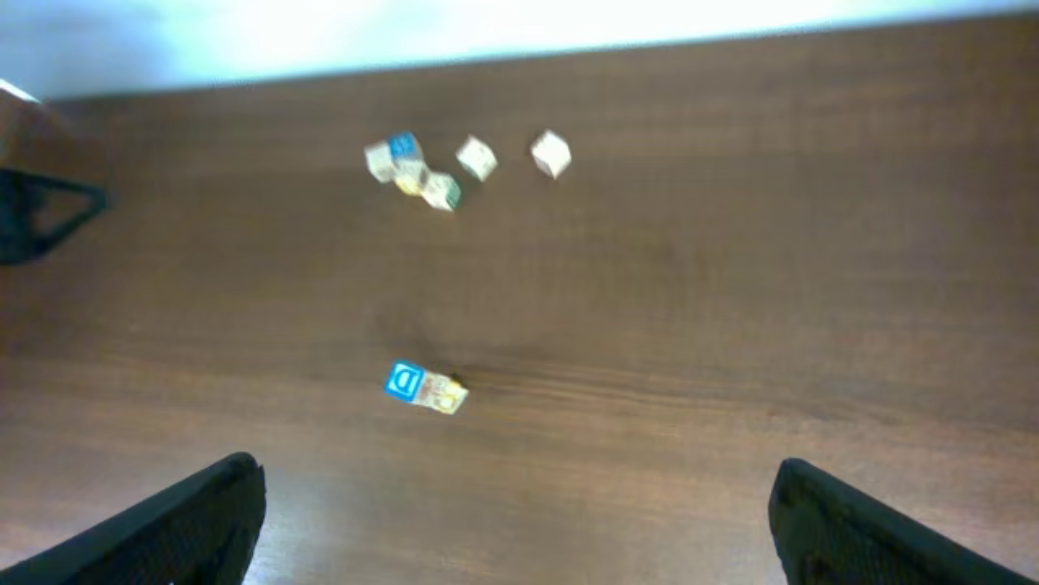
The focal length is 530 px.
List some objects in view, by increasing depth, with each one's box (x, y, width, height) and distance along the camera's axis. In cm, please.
white toy block: [531, 130, 40, 49], 57.7 cm
white toy block: [422, 172, 39, 39], 59.7 cm
white toy block: [456, 135, 41, 47], 60.1 cm
white toy block: [394, 159, 36, 38], 61.4 cm
white toy block: [386, 132, 38, 27], 62.9 cm
white toy block: [365, 141, 31, 43], 63.3 cm

